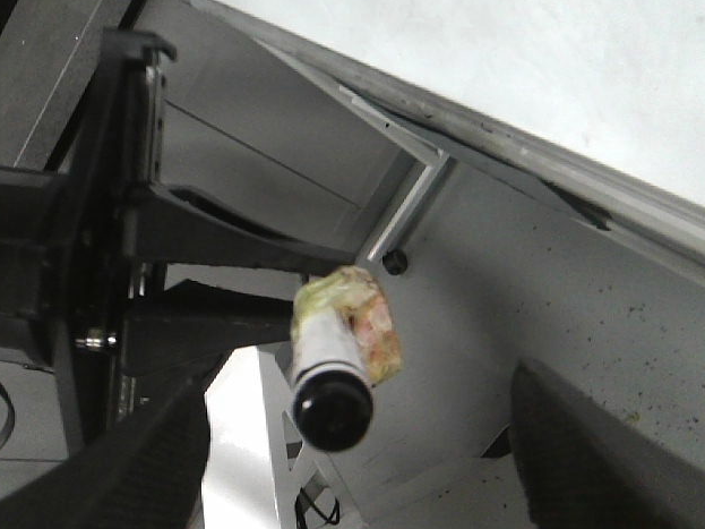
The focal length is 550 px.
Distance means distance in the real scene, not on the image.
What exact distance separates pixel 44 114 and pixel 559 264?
981 millimetres

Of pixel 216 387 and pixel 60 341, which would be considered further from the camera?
pixel 216 387

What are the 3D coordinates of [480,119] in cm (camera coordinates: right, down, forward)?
(6.9, -7.8, 29.7)

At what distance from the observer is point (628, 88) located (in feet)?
0.700

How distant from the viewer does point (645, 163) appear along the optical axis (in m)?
0.223

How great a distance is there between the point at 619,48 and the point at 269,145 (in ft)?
3.321

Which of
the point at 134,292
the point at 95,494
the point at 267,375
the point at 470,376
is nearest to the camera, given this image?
the point at 95,494

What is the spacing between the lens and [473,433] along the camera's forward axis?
1171mm

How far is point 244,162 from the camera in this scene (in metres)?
1.171

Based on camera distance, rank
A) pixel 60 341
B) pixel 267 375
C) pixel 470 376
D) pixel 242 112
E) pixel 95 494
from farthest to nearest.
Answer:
1. pixel 470 376
2. pixel 242 112
3. pixel 267 375
4. pixel 60 341
5. pixel 95 494

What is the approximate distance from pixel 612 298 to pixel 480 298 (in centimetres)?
28.3

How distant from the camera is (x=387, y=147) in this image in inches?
51.45

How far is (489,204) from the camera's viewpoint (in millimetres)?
1294

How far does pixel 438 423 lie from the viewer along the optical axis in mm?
1234

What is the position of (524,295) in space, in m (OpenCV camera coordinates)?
(0.365, 0.065, 1.177)

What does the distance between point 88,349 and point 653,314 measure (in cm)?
102.2

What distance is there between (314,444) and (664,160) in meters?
0.185

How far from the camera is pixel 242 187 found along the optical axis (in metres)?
1.210

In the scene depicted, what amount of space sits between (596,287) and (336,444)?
3.549ft

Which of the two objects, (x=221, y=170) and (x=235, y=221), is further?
(x=221, y=170)

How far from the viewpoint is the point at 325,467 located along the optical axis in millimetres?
602

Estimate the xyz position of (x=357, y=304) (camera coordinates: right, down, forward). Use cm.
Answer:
(0.1, 1.1, 14.9)

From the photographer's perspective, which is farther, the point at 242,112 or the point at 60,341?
the point at 242,112
